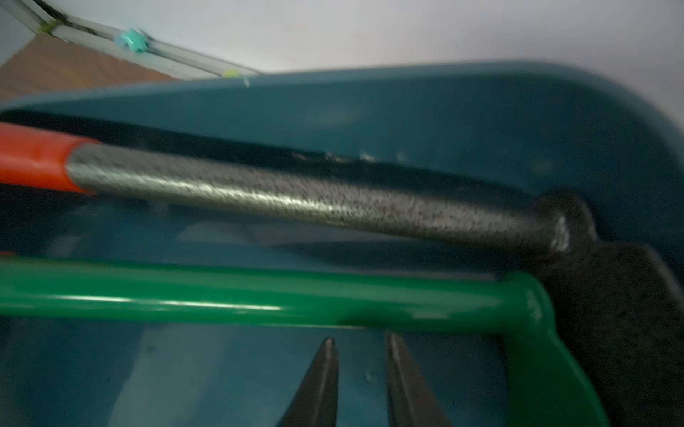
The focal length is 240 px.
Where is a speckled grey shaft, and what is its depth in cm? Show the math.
Position in the image: (127, 172)
Endpoints: (308, 221), (314, 177)
Size in pixels = √((314 - 308)² + (221 - 177)²) = 44 px
Actual size ≈ 2.0 cm
Depth = focal length · actual size / size in pixels = 240 · 2.0 / 44 = 10.9 cm
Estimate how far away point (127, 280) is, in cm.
9.9
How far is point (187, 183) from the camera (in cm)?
11.0
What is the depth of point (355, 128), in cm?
12.8
